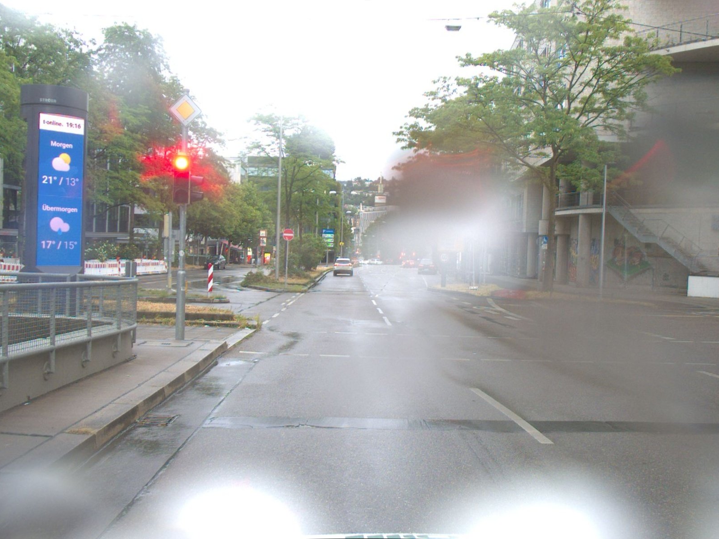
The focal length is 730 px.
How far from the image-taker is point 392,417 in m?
7.67

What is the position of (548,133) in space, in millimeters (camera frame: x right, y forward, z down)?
(7721, 29643, -5333)

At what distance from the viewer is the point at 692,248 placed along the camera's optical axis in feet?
132

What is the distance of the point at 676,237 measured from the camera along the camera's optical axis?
41.2m

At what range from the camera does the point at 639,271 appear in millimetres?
43229

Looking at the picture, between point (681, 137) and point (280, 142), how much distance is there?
24.1 metres

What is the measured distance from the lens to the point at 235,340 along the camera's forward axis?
550 inches

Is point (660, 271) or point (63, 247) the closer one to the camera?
point (63, 247)

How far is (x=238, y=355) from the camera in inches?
473

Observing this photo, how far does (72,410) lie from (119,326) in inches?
102

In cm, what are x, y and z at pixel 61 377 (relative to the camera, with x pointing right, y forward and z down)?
(-315, 770, 109)

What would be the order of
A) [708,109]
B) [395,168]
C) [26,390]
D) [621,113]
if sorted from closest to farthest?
[26,390]
[621,113]
[708,109]
[395,168]

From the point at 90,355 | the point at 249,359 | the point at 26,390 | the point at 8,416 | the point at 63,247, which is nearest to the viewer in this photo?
the point at 8,416

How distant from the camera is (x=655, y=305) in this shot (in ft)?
102

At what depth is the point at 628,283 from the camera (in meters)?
44.0

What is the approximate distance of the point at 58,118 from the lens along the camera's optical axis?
1653 cm

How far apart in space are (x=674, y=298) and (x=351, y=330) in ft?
75.8

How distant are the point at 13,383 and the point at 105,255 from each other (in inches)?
1982

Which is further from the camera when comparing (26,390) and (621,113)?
(621,113)

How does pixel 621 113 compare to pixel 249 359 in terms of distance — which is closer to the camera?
pixel 249 359

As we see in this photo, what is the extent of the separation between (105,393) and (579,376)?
21.9ft

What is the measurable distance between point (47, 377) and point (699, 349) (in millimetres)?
12343

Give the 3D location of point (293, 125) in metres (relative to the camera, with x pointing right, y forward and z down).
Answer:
(-4.40, 48.14, -9.08)
